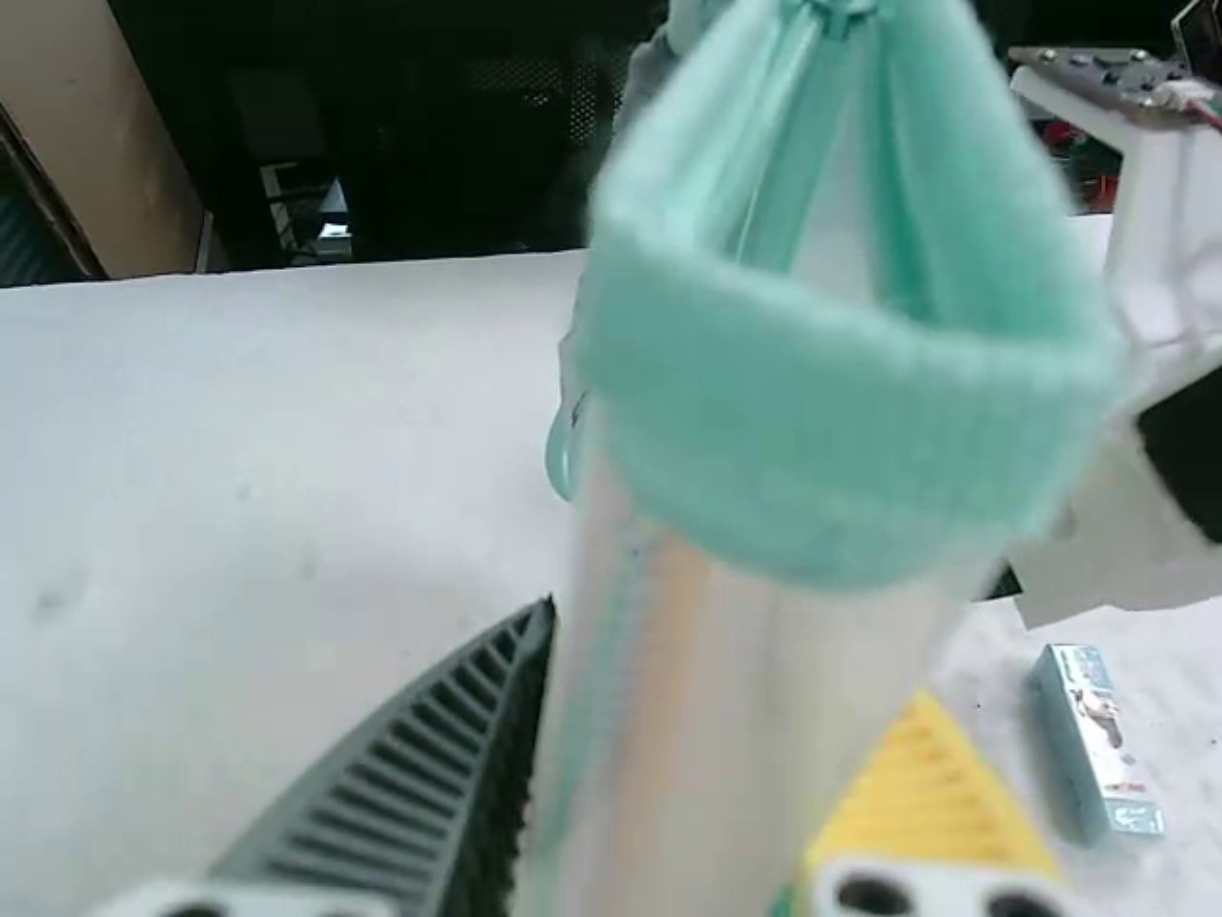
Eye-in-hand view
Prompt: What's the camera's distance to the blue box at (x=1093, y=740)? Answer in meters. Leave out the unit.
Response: 0.242

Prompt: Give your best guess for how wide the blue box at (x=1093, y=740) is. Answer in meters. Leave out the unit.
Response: 0.022

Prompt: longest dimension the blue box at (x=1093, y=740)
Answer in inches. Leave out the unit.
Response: 2.3

